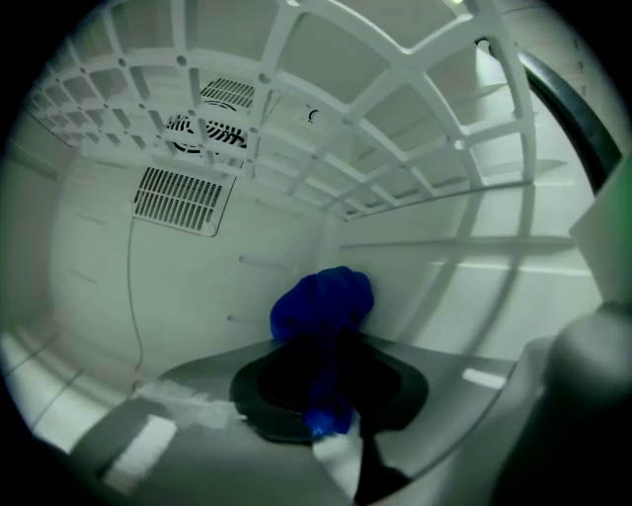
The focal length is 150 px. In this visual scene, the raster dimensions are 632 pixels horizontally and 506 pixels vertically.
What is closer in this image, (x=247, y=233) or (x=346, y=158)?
(x=247, y=233)

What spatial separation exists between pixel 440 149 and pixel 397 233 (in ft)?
0.202

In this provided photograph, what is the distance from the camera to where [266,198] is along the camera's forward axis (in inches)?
5.59

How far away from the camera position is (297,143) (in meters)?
0.064

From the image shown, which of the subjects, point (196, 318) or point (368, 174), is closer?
point (368, 174)

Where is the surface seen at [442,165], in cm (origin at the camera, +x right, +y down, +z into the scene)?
(8.1, -6.2, 7.4)

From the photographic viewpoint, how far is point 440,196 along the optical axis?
72mm

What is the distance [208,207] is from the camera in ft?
0.388

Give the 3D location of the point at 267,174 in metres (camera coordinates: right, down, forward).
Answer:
(-0.055, -0.084, 0.134)

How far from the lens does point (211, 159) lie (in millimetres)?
87

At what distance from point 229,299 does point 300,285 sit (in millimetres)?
79

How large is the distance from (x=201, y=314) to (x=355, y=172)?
175 millimetres

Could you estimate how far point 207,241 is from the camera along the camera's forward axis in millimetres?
119

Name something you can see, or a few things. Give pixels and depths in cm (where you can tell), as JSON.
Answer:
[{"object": "wire shelf", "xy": [395, 127]}, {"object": "blue cloth", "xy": [323, 301], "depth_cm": 10.0}]

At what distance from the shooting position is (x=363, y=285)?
11.0cm

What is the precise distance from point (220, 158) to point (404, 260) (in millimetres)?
177

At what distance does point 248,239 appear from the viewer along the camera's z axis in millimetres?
136

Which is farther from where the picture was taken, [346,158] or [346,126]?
[346,158]
